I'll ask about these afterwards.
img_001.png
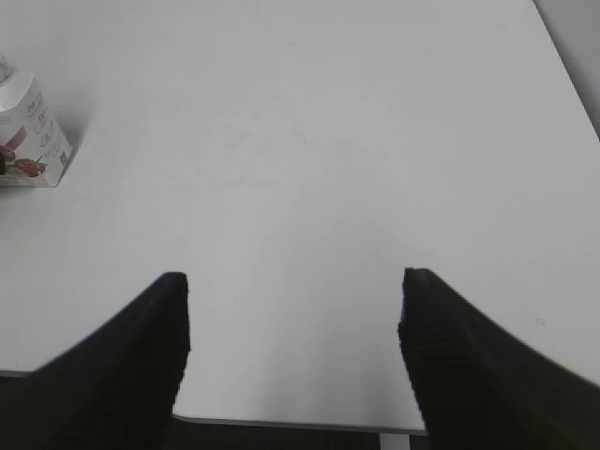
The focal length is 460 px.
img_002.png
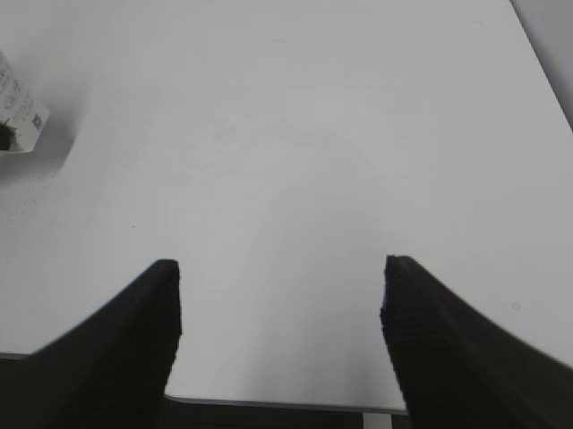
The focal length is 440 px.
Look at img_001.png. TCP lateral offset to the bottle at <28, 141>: Left: 21.7 cm
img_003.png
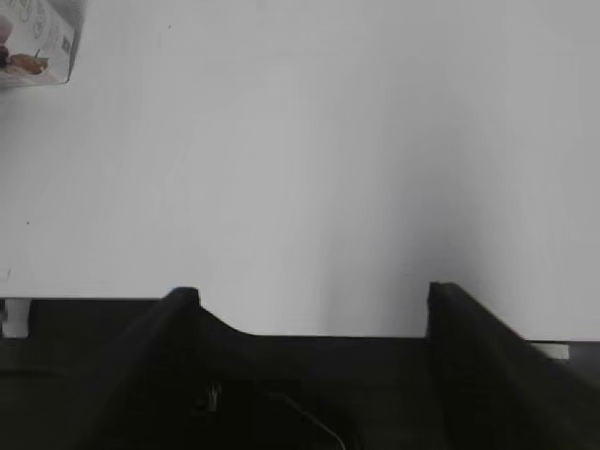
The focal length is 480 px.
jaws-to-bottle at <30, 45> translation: Left: 18.9 cm, up: 4.4 cm, forward: 25.9 cm
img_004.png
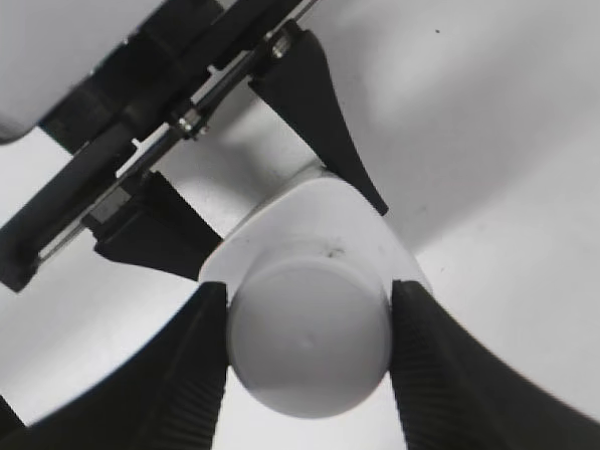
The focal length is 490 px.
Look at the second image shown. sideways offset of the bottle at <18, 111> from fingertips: Left: 21.6 cm
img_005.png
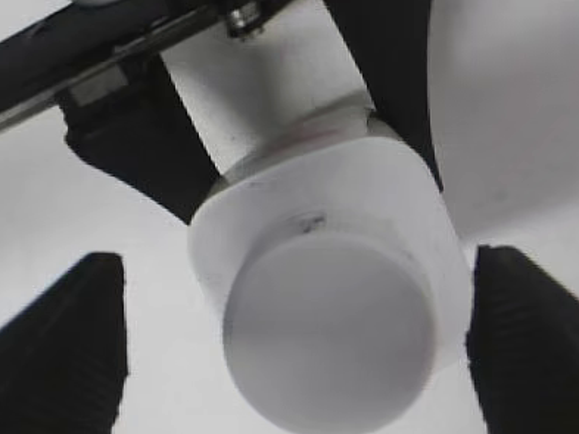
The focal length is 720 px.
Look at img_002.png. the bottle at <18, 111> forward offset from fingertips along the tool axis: 27.1 cm
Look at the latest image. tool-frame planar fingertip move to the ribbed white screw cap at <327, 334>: Right: 0.5 cm, down: 0.9 cm
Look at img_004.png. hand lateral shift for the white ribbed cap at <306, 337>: Left: 0.1 cm
